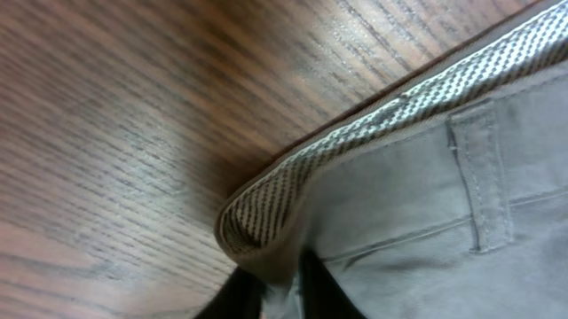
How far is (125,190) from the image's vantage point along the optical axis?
83 mm

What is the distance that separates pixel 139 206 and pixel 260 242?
38mm

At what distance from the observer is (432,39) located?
0.07m

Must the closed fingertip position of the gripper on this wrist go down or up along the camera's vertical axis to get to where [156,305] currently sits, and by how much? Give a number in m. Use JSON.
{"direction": "down", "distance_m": 0.020}

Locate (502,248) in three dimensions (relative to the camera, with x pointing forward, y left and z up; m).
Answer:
(0.115, -0.087, -0.036)

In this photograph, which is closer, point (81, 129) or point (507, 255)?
point (81, 129)

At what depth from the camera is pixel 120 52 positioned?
0.07 metres

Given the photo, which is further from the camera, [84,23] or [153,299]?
[153,299]

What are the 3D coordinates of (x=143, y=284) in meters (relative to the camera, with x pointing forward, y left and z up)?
(0.100, 0.050, -0.044)

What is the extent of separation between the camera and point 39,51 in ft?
0.21

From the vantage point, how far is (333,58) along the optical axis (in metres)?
0.07

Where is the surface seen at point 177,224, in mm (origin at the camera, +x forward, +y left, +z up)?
(90, 33, -20)

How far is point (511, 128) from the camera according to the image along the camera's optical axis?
0.09 meters

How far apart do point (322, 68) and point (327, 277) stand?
52mm

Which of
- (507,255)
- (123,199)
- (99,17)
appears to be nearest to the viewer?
(99,17)

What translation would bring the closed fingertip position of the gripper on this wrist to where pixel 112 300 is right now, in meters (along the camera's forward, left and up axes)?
(0.007, 0.061, -0.017)

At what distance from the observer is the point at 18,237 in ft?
0.28

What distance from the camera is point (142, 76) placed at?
0.07m

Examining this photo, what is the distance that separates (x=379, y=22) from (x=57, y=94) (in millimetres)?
80

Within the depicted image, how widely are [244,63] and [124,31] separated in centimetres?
2.8

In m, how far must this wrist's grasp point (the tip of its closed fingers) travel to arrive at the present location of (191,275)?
0.03

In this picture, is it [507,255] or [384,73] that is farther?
[507,255]

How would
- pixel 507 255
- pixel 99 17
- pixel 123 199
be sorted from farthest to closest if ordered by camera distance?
pixel 507 255 → pixel 123 199 → pixel 99 17

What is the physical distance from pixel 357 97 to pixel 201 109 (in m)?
0.04

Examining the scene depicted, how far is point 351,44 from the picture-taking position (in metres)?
0.07

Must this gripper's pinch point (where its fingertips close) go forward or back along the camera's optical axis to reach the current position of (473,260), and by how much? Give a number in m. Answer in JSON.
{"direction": "forward", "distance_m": 0.021}

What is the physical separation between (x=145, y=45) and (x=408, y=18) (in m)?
0.06
